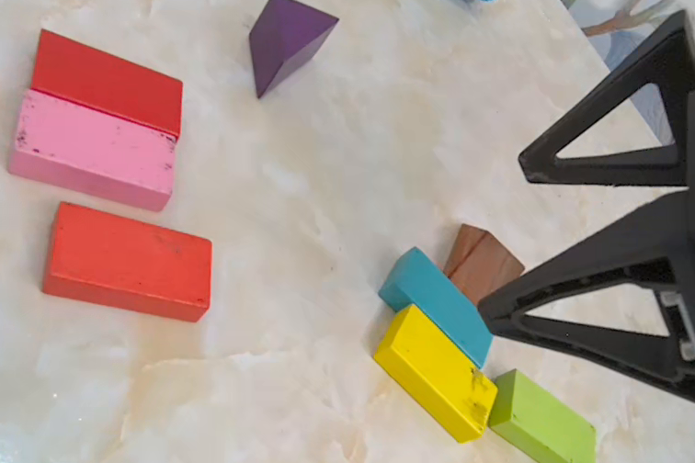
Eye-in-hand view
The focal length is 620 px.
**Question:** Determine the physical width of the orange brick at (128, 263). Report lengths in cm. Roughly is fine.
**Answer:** 3 centimetres

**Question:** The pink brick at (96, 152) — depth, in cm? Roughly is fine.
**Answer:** 24 centimetres

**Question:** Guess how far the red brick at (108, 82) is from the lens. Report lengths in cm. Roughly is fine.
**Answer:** 26 centimetres

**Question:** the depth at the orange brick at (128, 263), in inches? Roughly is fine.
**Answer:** 9 inches

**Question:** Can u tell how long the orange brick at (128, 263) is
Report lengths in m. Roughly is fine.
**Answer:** 0.06 metres

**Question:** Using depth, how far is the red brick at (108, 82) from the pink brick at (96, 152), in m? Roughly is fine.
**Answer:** 0.03 metres

